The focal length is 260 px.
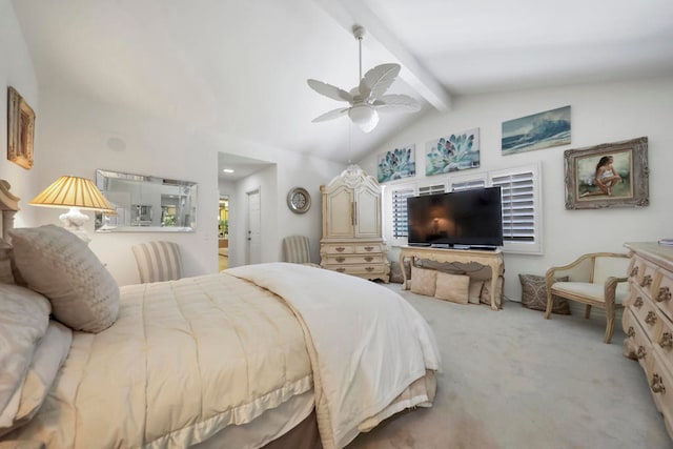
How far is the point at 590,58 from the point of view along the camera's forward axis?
2.46 metres

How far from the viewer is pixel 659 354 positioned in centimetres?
135

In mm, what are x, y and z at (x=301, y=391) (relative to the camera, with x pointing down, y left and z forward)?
(670, 141, 1029)

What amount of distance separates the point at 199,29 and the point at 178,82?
2.16 ft

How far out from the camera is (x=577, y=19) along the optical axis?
2021 mm

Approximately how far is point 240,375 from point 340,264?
3487 millimetres

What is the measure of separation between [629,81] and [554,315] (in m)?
2.61

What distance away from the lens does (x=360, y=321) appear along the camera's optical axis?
125 centimetres

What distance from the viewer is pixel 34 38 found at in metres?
2.12

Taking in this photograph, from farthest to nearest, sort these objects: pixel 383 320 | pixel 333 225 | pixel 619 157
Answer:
pixel 333 225, pixel 619 157, pixel 383 320

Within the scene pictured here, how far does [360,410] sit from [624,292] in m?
2.81

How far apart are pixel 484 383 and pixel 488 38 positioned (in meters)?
2.93

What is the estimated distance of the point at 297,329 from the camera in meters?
1.09

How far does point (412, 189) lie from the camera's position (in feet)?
15.0

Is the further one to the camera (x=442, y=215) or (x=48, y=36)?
(x=442, y=215)

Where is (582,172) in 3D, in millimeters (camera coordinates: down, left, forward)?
(-589, -2805, 2936)

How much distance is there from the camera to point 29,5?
1.94m

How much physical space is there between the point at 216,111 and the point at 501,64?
3.40 metres

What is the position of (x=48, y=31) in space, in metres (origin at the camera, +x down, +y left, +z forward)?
(-1.59, 2.36, 2.11)

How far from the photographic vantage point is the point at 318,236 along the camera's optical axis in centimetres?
496

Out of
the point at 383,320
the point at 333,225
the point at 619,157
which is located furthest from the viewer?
the point at 333,225

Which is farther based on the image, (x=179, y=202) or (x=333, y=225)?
(x=333, y=225)
